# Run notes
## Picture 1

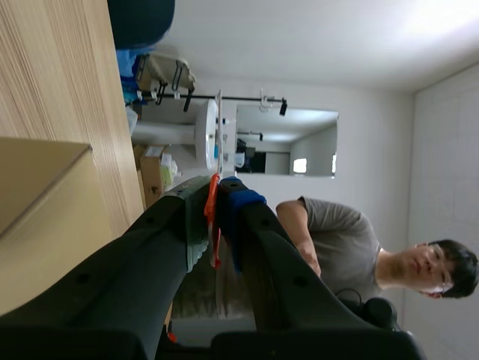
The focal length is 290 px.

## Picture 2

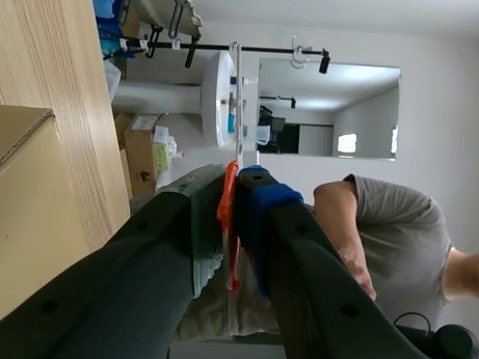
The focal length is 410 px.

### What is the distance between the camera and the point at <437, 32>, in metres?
Around 2.20 metres

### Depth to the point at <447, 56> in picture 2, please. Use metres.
Around 2.26 metres

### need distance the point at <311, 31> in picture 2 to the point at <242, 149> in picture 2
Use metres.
Around 0.80 metres

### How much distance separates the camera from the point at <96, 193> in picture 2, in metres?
Around 0.51 metres

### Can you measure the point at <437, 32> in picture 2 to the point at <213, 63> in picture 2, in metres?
Around 1.29 metres

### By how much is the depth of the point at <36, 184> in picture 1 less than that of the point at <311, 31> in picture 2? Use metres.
2.19 metres

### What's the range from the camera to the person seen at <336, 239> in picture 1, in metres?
Around 0.97 metres

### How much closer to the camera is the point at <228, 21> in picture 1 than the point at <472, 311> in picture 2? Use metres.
0.82 metres

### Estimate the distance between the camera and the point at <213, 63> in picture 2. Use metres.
Around 2.06 metres

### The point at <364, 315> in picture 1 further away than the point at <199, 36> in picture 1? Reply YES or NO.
NO

